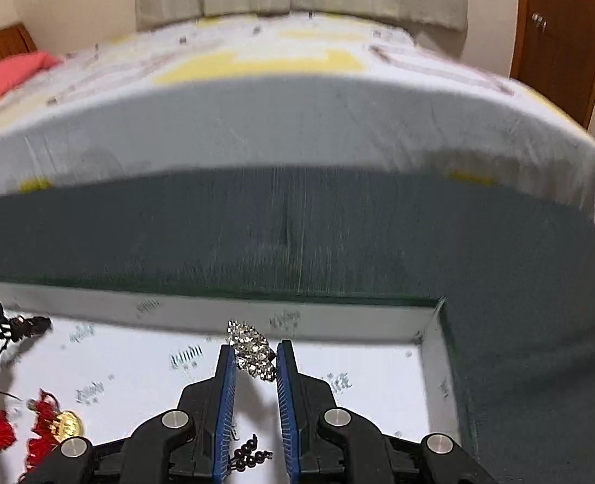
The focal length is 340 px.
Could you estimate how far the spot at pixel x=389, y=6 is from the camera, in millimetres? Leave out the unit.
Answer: 1264
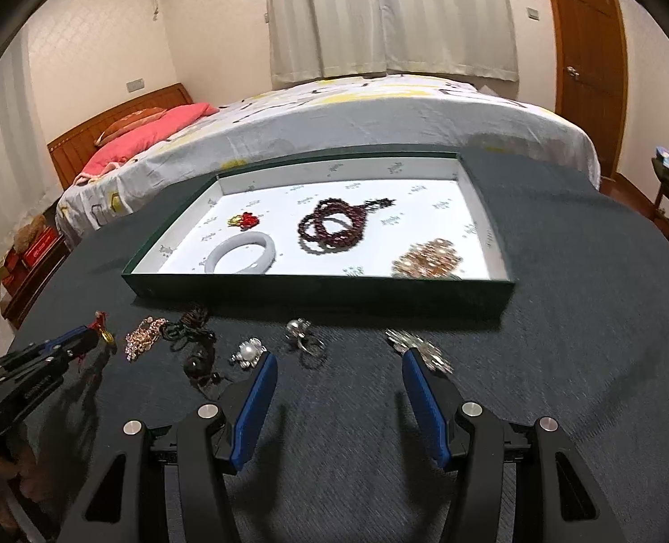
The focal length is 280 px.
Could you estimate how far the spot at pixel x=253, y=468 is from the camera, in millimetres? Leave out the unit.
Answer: 112
